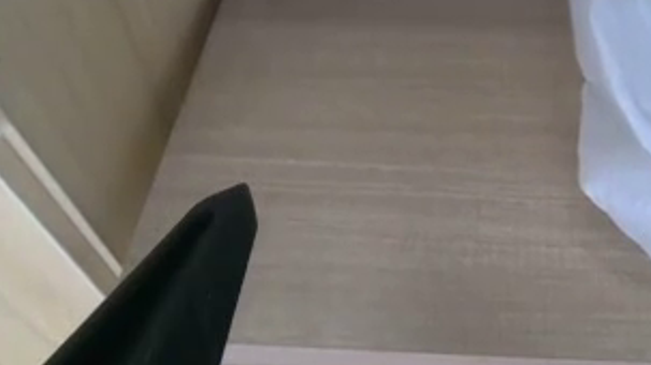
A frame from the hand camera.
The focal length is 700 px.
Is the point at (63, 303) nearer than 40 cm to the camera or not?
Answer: No.
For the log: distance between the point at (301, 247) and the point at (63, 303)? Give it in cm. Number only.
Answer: 20.9
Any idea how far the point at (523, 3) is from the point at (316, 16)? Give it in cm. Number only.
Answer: 15.5
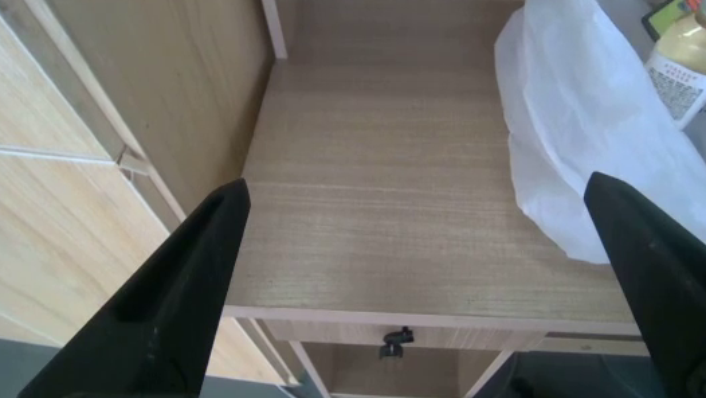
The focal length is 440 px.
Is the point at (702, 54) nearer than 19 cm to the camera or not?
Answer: No.
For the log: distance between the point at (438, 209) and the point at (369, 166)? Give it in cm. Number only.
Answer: 8.3
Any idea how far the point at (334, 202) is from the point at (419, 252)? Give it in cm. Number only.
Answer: 9.4
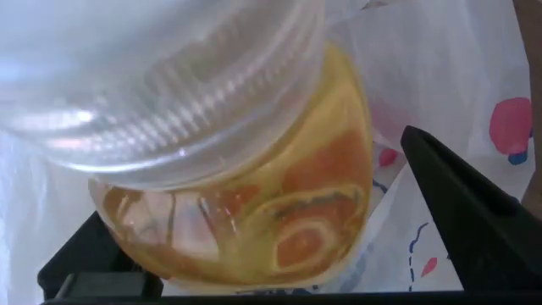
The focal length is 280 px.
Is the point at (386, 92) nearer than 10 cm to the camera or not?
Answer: No.
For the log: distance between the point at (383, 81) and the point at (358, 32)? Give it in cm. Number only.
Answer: 3.6
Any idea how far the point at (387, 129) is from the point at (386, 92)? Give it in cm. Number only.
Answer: 2.3
